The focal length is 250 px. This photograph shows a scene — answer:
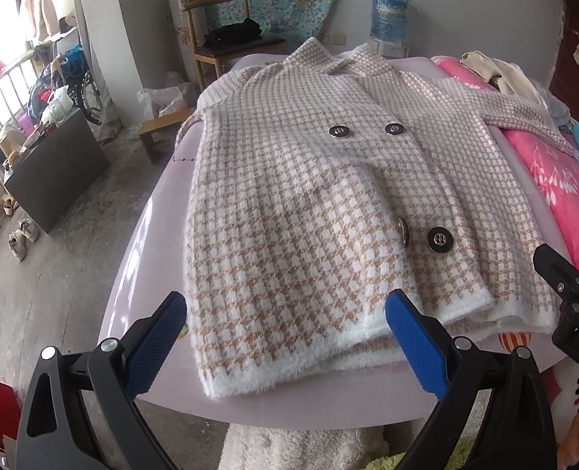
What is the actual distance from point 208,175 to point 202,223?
0.204 ft

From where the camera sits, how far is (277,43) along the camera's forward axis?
0.976m

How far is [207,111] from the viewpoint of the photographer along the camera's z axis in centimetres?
33.1

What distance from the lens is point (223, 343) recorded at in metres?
0.165

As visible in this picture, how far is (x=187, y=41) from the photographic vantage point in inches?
45.25

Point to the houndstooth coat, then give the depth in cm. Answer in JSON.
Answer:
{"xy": [326, 218], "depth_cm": 21.5}

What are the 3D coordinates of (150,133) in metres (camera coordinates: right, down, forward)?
(-0.633, -0.455, 0.939)

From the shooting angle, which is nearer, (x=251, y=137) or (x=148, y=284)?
(x=148, y=284)

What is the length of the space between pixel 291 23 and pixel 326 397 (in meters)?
1.926

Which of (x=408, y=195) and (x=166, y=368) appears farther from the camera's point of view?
(x=408, y=195)

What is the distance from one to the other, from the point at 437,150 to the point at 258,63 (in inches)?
19.60

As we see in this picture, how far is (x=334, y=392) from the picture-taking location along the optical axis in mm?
162

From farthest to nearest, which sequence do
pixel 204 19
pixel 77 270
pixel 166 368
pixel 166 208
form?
pixel 204 19 → pixel 77 270 → pixel 166 208 → pixel 166 368

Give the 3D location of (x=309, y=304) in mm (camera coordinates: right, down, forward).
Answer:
(15, 53, 187)

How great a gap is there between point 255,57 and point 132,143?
105.8 cm

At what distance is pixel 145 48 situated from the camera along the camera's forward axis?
3.267 ft

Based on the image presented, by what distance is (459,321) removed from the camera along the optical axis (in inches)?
6.73

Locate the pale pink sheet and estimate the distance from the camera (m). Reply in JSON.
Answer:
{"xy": [139, 259], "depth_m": 0.233}

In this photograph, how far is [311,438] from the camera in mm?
143
